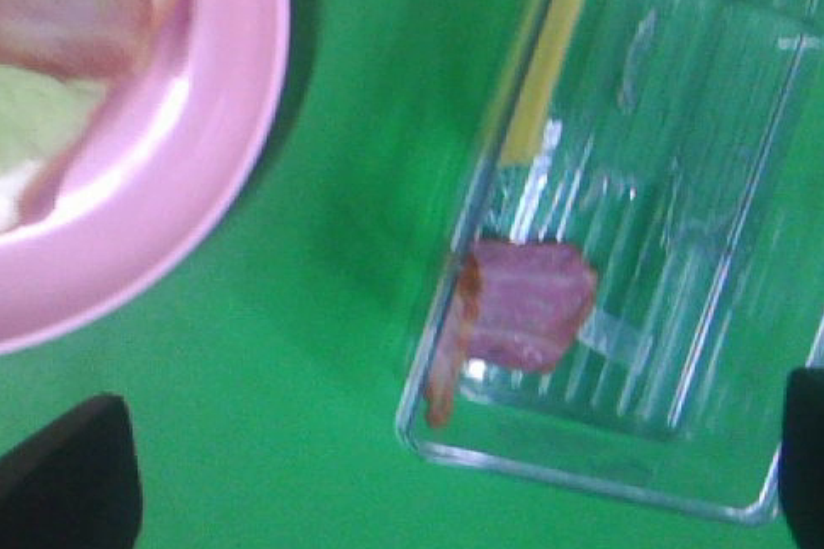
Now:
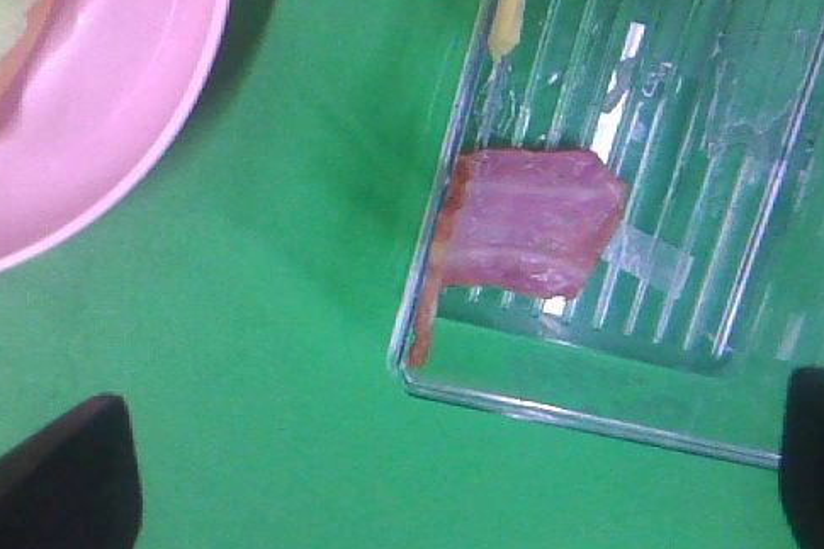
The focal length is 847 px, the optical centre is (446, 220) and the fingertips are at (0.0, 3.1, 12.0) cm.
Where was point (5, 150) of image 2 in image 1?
[48, 232]
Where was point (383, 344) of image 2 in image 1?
[380, 409]
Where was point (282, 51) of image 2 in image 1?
[305, 151]
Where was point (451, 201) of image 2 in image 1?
[463, 285]
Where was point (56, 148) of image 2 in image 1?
[94, 231]
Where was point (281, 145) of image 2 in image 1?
[296, 234]
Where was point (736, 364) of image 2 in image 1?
[687, 433]
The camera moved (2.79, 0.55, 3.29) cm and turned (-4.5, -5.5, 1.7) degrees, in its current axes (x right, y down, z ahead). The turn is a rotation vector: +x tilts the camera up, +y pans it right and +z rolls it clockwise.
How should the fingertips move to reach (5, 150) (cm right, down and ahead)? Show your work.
In image 1: (48, 232)
Lens distortion: small
With the camera's turn undone = (48, 232) rotated by (4.5, 5.5, -1.7) degrees = (142, 176)
Disparity in x = 142 - 5 = 137 px
Pixels from centre = 142 - 446 = -304 px
Depth = (focal length × move right - pixels from centre × move ahead) / disparity = (847 × 2.79 - (-304) × 3.29) / 137 = (2363.13 - (-1000.16)) / 137 = 3363.29 / 137 = 24.5 cm
Right of the camera ≈ -12.6 cm
Down from the camera ≈ -2.0 cm
Offset = (right, down, depth) - fingertips = (-12.6, -2.0, 24.5) - (0.0, 3.1, 12.0) = (-12.6, -5.1, 12.5) cm
If I closed now, would that point be between the fingertips? no
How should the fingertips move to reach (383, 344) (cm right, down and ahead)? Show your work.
In image 1: (380, 409)
Lens distortion: small
With the camera's turn undone = (380, 409) rotated by (4.5, 5.5, -1.7) degrees = (466, 340)
Disparity in x = 466 - 383 = 83 px
Pixels from centre = 466 - 446 = 20 px
Depth = (focal length × move right - pixels from centre × move ahead) / disparity = (847 × 2.79 - 20 × 3.29) / 83 = (2363.13 - 65.8) / 83 = 2297.33 / 83 = 27.7 cm
Right of the camera = (x - centre x) × depth / focal length = (383 - 446) × 27.7 / 847 = -2.1 cm
Down from the camera = (y - centre y) × depth / focal length = (344 - 220) × 27.7 / 847 = 4.1 cm
Offset = (right, down, depth) - fingertips = (-2.1, 4.1, 27.7) - (0.0, 3.1, 12.0) = (-2.1, 1.0, 15.7) cm
If I closed now, would that point be between the fingertips? no
